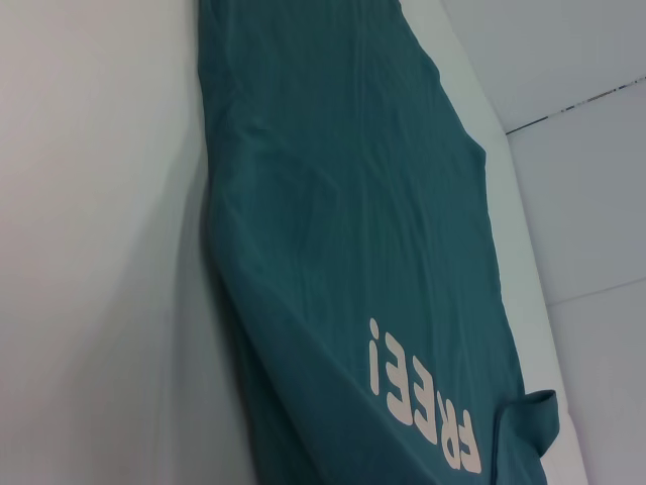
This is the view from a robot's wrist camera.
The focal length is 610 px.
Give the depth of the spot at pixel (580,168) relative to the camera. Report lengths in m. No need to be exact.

Roughly 1.11 meters.

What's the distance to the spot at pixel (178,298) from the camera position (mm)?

Roughly 233 millimeters.

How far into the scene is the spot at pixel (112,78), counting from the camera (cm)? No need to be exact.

Roughly 24 centimeters.

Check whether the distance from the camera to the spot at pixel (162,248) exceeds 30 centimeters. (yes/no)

No.

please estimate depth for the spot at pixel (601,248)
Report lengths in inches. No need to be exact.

Roughly 40 inches.

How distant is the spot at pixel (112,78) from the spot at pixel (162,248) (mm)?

Roughly 69 millimeters.

